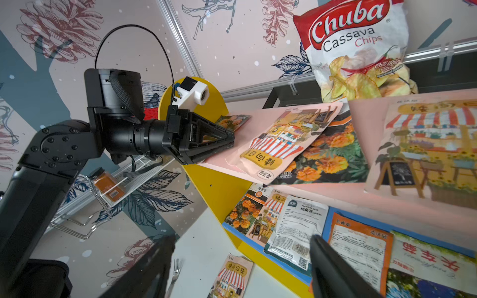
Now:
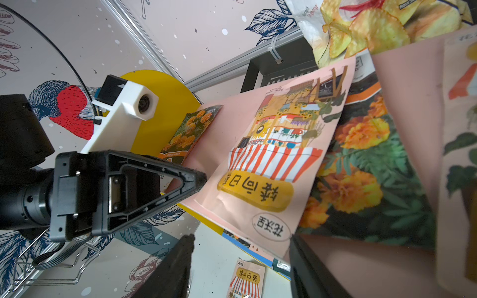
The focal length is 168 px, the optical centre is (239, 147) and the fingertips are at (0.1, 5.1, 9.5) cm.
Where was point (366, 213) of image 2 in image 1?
[340, 172]
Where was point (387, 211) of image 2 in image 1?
[350, 171]
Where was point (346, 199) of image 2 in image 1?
[330, 167]
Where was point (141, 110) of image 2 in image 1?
[201, 98]
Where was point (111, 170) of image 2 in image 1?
[192, 120]
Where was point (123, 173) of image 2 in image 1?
[197, 124]
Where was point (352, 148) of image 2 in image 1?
[334, 146]
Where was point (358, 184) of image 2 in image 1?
[337, 161]
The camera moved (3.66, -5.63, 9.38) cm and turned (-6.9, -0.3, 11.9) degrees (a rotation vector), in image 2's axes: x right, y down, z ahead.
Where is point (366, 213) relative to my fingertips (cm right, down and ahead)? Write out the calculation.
Match in image 1: (340, 172)
Lens distortion: small
Without the rotation = (340, 172) rotated by (6.9, 0.3, -11.9) degrees = (342, 130)
Parallax in y = 130 − 213 = -83 px
Pixels from centre = 130 − 147 = -17 px
Depth = (focal length × move down − pixels from centre × move ahead) / parallax = (168 × (-5.63) − (-17) × 9.38) / (-83) = (-945.84 − (-159.46)) / (-83) = -786.38 / (-83) = 9.5 cm
Right of the camera ≈ 7.2 cm
Down from the camera ≈ 3.5 cm
From the fingertips = (right, down, depth) − fingertips = (7.2, 3.5, 9.5) − (0.1, 5.1, 9.5) = (7.1, -1.6, 0.0) cm
Would the fingertips close on that exact spot? no
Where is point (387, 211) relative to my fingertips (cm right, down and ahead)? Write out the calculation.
Match in image 1: (350, 171)
Lens distortion: small
Without the rotation = (350, 171) rotated by (6.9, 0.3, -11.9) degrees = (352, 127)
Parallax in y = 127 − 211 = -84 px
Pixels from centre = 127 − 147 = -20 px
Depth = (focal length × move down − pixels from centre × move ahead) / parallax = (168 × (-5.63) − (-20) × 9.38) / (-84) = (-945.84 − (-187.6)) / (-84) = -758.24 / (-84) = 9.0 cm
Right of the camera = (x − centre x) × depth / focal length = (387 − 239) × 9.0 / 168 = 7.9 cm
Down from the camera = (y − centre y) × depth / focal length = (211 − 147) × 9.0 / 168 = 3.4 cm
From the fingertips = (right, down, depth) − fingertips = (7.9, 3.4, 9.0) − (0.1, 5.1, 9.5) = (7.8, -1.7, -0.5) cm
Would the fingertips close on that exact spot? no
